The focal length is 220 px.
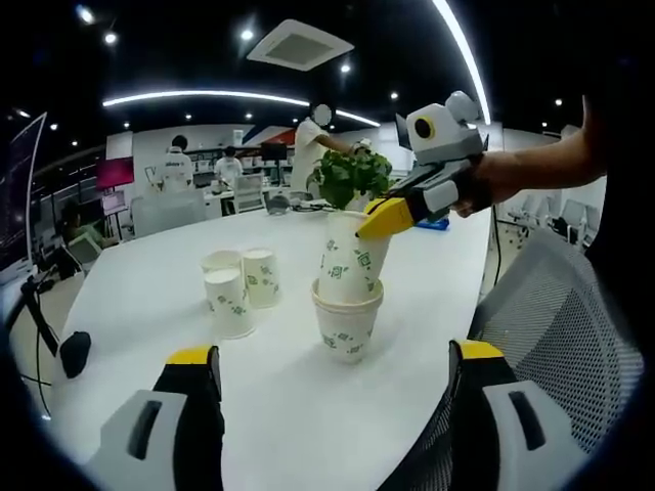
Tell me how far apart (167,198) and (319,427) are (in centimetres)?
120.9

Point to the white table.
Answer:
(143, 281)

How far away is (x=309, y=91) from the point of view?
3803 mm

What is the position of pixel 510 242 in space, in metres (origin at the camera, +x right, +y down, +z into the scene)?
(3.206, -0.023, 2.923)

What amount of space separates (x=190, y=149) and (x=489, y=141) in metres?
7.368

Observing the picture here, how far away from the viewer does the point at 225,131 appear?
15.281 ft

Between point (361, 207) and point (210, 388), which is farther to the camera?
point (361, 207)

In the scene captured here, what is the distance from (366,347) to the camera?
0.767 ft

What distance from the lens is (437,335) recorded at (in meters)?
0.258

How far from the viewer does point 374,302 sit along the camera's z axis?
197 mm

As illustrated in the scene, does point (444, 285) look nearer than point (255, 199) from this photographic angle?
Yes

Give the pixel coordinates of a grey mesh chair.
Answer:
[558, 307]

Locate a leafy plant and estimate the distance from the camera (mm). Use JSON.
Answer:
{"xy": [353, 175], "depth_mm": 823}

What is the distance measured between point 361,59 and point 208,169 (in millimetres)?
4041

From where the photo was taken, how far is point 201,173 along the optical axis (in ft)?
13.756

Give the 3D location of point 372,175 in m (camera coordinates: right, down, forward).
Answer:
(0.161, -0.278, 0.834)

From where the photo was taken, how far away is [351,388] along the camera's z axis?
193mm

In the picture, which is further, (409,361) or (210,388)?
(409,361)

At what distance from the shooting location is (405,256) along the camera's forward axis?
0.536m

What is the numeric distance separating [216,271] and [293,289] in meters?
0.159

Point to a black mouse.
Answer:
[74, 353]

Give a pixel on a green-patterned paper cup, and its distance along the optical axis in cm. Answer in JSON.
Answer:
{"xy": [351, 258], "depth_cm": 18.7}
